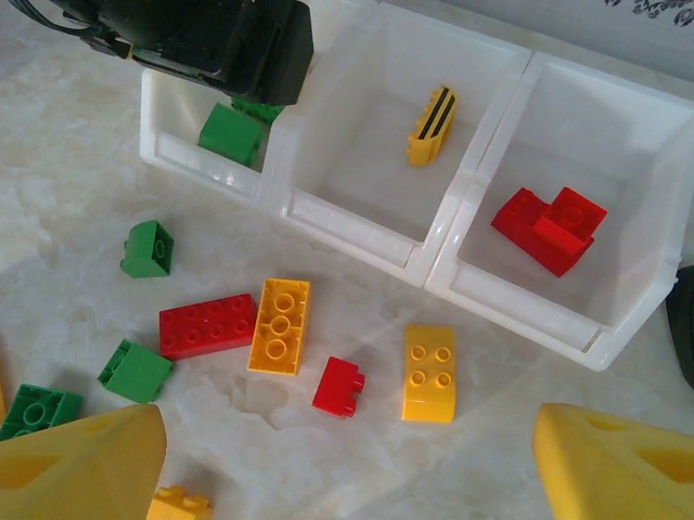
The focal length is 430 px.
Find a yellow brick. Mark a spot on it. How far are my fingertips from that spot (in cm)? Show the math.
Where the fingertips would meet: pixel (350, 425), depth ≈ 9.3 cm
Yellow brick: pixel (285, 302), depth ≈ 29.4 cm
Ahead = object depth - fingertip depth = 29.4 - 9.3 = 20.1 cm
Right of the fingertips ≈ -4.3 cm
Down from the fingertips ≈ -0.9 cm
Distance = √(ahead² + right² + down²) = √(20.1² + (-4.3)² + (-0.9)²) = 20.6 cm
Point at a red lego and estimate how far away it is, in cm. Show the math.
Position in the image: (215, 325)
Edge pixels: (160, 337), (256, 317)
Size in pixels = √((256 - 160)² + (337 - 317)²) = 98 px
Physical size ≈ 6.5 cm
Depth = focal length × physical size / size in pixels = 430 × 6.5 / 98 = 28.5 cm
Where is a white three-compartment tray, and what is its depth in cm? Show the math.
Position in the image: (545, 124)
Edge pixels: (369, 262), (475, 33)
Size in pixels = √((475 - 369)² + (262 - 33)²) = 252 px
Physical size ≈ 18.4 cm
Depth = focal length × physical size / size in pixels = 430 × 18.4 / 252 = 31.4 cm
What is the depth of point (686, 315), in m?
0.275
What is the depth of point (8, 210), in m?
0.352
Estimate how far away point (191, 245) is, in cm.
33.4
